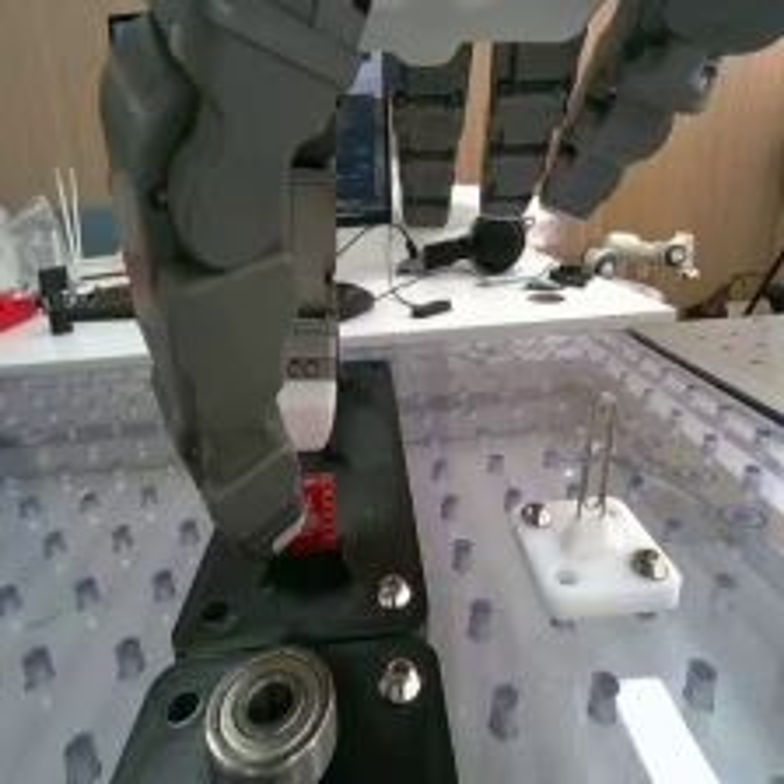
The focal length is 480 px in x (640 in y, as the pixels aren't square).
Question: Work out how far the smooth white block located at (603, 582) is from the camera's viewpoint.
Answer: ~5.3in

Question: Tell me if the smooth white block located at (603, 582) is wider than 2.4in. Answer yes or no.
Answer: no

